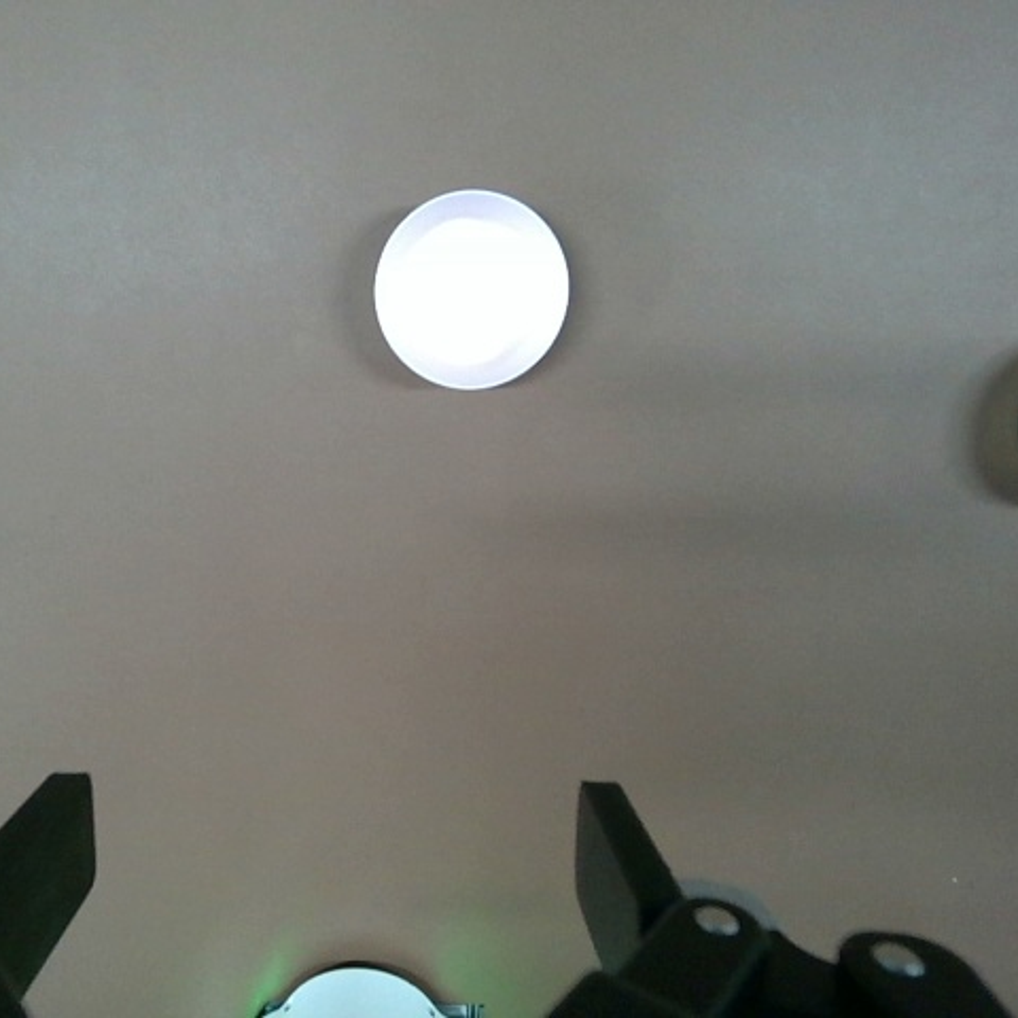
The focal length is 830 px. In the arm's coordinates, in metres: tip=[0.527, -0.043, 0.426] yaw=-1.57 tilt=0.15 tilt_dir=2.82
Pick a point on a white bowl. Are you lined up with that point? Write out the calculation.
White bowl: pixel (474, 276)
Spot straight below the gripper: (402, 465)
Error right in the image ≈ 0.049 m
Error up in the image ≈ 0.128 m
Image right, in the arm's axes = (cos(yaw), sin(yaw)) = (cos(-1.57), sin(-1.57)) = (0.001, -1.000)
Image up, in the arm's axes = (-sin(yaw), cos(yaw)) = (1.000, 0.001)
Move = error right × image right + error up × image up = 0.049 × (0.001, -1.000) + 0.128 × (1.000, 0.001) = (0.128, -0.049) m
New position = tip + move = (0.527, -0.043) + (0.128, -0.049) = (0.655, -0.092) m
Distance to move = √(0.128² + (-0.049)²) = 0.137 m
Lined up (within 0.02 m)? 0.137 ≥ 0.02, so no
